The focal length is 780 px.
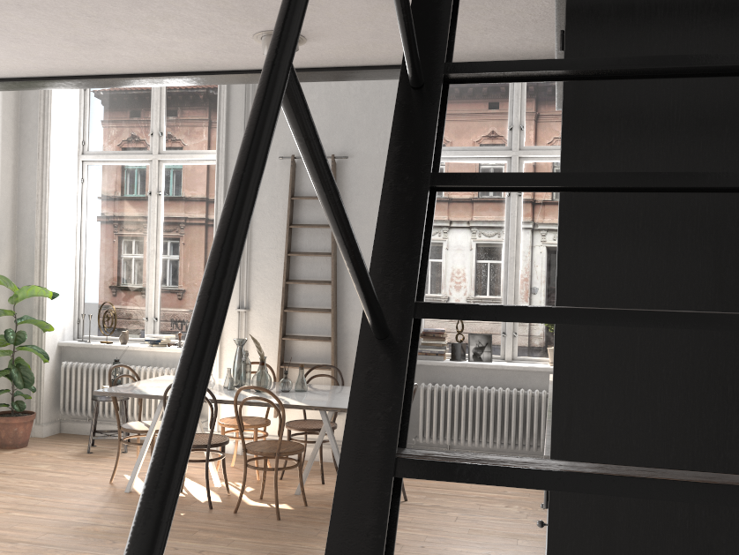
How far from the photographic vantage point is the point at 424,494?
6100 mm

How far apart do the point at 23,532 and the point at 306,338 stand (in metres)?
2.90

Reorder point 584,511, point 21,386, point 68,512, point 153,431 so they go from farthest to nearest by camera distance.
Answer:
point 21,386
point 153,431
point 68,512
point 584,511

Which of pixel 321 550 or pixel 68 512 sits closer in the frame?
pixel 321 550

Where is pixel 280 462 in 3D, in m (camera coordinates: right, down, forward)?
(-0.80, 1.67, 7.03)

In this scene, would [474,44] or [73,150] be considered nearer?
[474,44]

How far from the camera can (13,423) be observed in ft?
23.6

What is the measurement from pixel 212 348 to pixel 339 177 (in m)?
6.64

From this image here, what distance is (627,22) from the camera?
1.60 metres

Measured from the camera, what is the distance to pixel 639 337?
5.20 ft

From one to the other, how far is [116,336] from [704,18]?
751 centimetres

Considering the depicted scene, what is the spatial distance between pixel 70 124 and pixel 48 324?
2.11 metres

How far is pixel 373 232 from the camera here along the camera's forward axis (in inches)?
278

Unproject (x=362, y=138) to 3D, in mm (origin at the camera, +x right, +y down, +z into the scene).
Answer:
(-59, -1250, 7093)

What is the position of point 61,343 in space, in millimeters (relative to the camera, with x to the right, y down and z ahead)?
(-3154, 678, 8016)

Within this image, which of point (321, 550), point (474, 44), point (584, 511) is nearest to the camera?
point (584, 511)

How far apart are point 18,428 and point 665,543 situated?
691cm

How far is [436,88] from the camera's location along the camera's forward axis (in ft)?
4.55

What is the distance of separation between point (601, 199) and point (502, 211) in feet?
18.9

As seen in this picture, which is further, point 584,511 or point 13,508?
point 13,508

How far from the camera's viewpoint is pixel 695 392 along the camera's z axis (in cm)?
156

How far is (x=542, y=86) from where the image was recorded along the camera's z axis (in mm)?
7224

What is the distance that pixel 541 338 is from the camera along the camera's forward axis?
7.19 meters
